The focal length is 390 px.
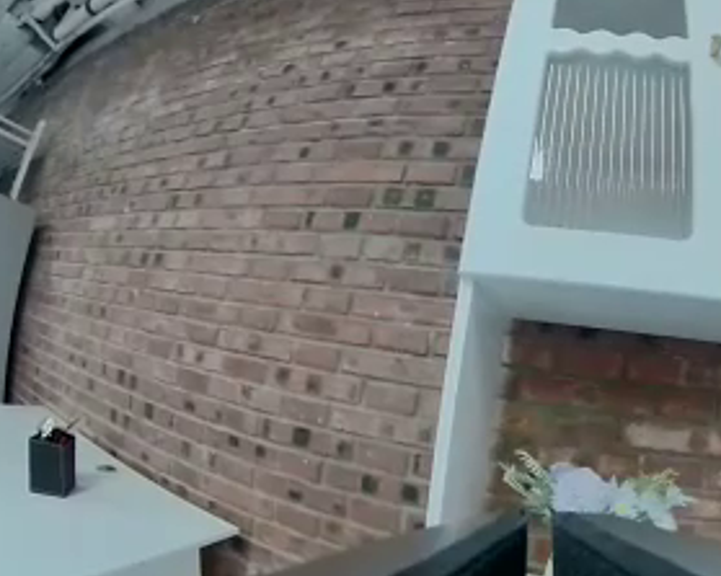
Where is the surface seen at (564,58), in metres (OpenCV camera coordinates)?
(0.233, -0.306, 0.417)

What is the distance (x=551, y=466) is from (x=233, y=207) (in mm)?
1010

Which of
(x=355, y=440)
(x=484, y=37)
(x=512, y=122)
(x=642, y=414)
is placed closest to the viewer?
(x=512, y=122)

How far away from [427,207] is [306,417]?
0.515m

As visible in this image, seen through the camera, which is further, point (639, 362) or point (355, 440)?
point (355, 440)

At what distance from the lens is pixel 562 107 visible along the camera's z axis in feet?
1.327

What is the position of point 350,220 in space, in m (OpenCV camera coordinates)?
(-0.026, -0.151, 0.923)

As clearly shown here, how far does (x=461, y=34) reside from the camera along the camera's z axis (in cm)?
93.0

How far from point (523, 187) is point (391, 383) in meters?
0.503

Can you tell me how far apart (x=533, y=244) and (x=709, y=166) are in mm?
218

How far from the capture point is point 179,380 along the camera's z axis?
3.597ft

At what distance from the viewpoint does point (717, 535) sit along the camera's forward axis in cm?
40.2

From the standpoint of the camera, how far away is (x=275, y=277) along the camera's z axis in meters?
0.994

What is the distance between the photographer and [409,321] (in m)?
0.790

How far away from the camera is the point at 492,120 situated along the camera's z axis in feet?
1.427

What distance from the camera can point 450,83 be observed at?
89.5cm

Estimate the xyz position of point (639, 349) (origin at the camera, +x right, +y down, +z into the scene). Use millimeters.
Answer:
(472, 109, 551)

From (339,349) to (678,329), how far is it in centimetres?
65.4

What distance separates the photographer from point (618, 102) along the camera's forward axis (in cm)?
36.9

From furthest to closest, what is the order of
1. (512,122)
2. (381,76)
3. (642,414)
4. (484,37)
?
(381,76)
(484,37)
(642,414)
(512,122)

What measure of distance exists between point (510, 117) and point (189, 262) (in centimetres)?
99.9

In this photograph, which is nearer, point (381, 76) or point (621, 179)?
point (621, 179)

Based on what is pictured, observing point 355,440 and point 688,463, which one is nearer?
point 688,463
